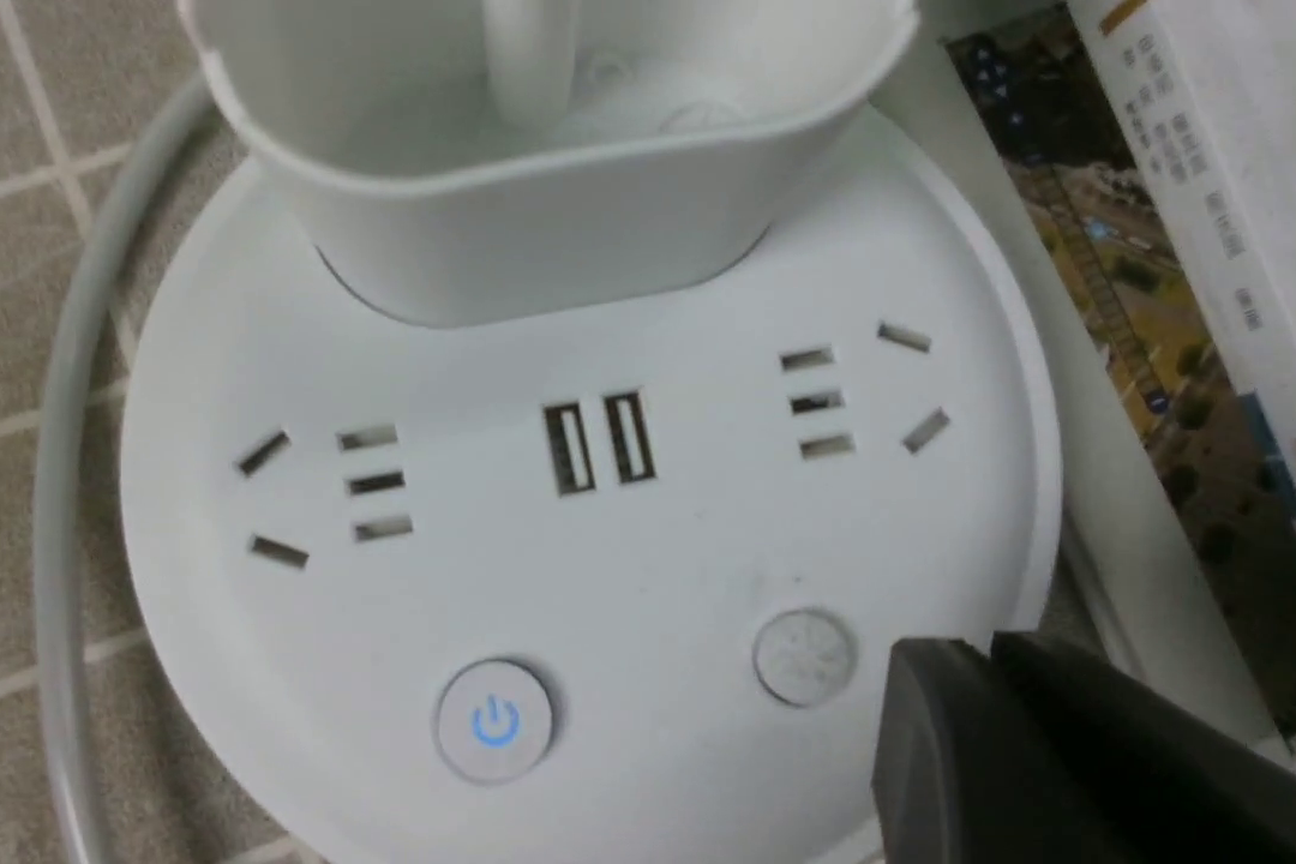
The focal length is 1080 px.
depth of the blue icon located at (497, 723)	141mm
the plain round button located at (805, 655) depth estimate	145mm
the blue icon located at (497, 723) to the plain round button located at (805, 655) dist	42mm
